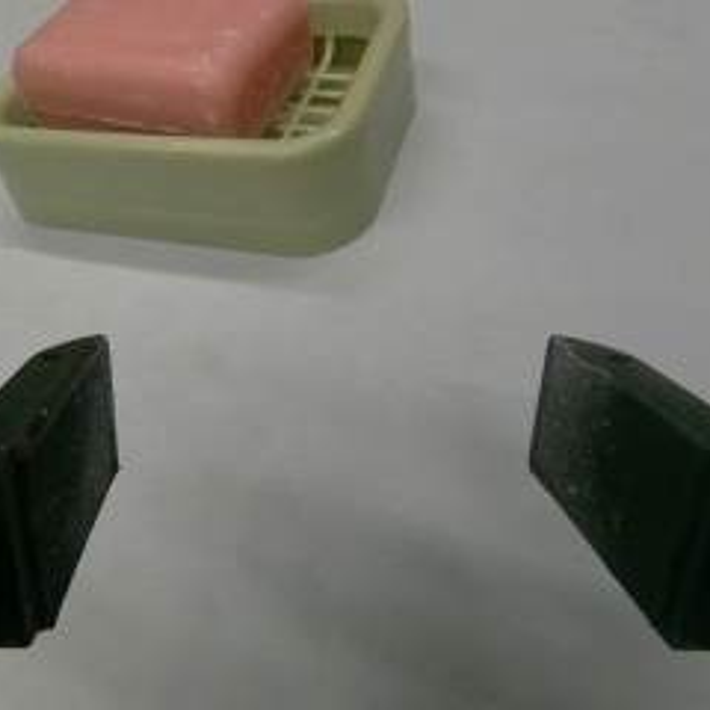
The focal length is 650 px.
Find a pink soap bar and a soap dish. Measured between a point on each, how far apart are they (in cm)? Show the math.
Pink soap bar: pixel (178, 66), depth ~ 16.6 cm
Soap dish: pixel (279, 193), depth ~ 16.2 cm
Gap across the image ~ 4.3 cm
Depth gap = 16.6 - 16.2 = 0.4 cm
Straight-line distance = sqrt(gap across the image**2 + depth gap**2) = sqrt(4.3**2 + 0.4**2) = 4.3 cm
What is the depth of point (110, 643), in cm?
12.6
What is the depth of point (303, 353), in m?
0.158
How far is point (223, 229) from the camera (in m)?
0.178
